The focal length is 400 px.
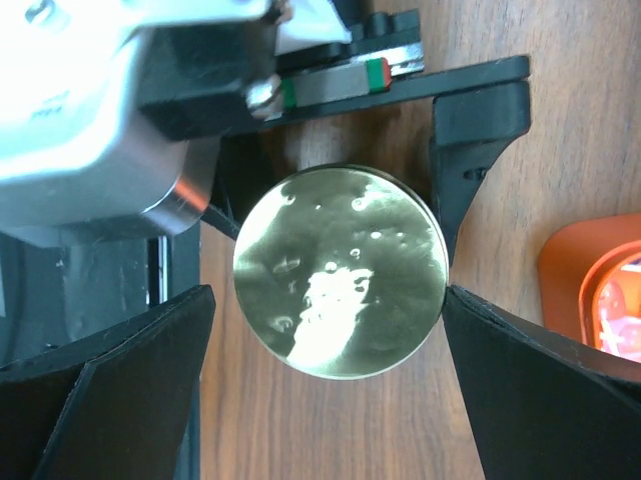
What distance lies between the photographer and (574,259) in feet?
0.536

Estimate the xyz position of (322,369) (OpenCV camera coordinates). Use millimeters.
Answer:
(-3, 48, 154)

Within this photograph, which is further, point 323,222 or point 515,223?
point 515,223

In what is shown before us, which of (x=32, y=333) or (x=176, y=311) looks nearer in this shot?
(x=176, y=311)

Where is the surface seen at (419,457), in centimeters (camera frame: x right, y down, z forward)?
(5.6, 13.0, 24.0)

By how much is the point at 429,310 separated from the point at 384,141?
10.1 centimetres

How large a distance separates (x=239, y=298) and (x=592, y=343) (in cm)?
13.9

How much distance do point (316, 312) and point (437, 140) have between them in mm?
81

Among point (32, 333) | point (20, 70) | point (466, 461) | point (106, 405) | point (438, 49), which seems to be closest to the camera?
point (20, 70)

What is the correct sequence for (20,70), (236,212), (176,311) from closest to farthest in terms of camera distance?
(20,70) < (176,311) < (236,212)

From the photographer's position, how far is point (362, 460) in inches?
9.80

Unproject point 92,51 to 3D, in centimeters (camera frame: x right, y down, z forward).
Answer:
(-3.0, -2.5, 5.0)

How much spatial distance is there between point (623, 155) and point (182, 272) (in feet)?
0.821

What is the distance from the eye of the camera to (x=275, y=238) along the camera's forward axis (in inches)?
5.94

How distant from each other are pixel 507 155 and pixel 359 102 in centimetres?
12.8

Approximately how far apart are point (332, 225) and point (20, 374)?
3.94 inches

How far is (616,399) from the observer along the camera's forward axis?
0.061 metres

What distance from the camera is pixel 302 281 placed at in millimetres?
151

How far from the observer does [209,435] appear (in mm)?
270

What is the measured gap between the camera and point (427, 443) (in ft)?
0.777

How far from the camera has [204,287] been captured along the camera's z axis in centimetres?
14.0

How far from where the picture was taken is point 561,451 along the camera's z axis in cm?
7.6

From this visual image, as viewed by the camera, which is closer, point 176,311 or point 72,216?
point 72,216
